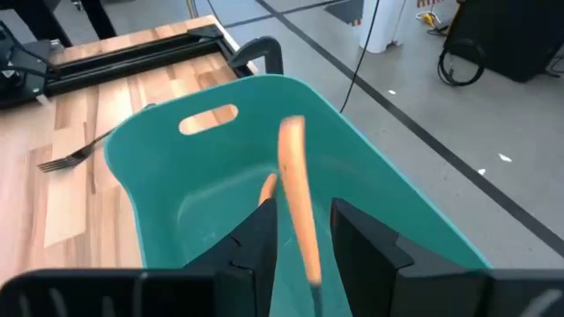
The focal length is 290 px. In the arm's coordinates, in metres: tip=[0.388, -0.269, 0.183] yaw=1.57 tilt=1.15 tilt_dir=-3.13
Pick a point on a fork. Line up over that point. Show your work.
Fork: at (67, 162)
Spot straight below the gripper: below the image
Offset right in the image ≈ -0.301 m
Offset up in the image ≈ 0.203 m
Image right, in the arm's axes = (cos(yaw), sin(yaw)) = (cos(1.57), sin(1.57)) = (0.001, 1.000)
Image up, in the arm's axes = (-sin(yaw), cos(yaw)) = (-1.000, 0.001)
Move = offset right × image right + offset up × image up = -0.301 × (0.001, 1.000) + 0.203 × (-1.000, 0.001) = (-0.203, -0.301) m
New position = tip + move = (0.388, -0.269) + (-0.203, -0.301) = (0.185, -0.570) m
Distance to move = √((-0.203)² + (-0.301)²) = 0.363 m
Lined up to begin with (within 0.02 m)? 0.363 ≥ 0.02, so no
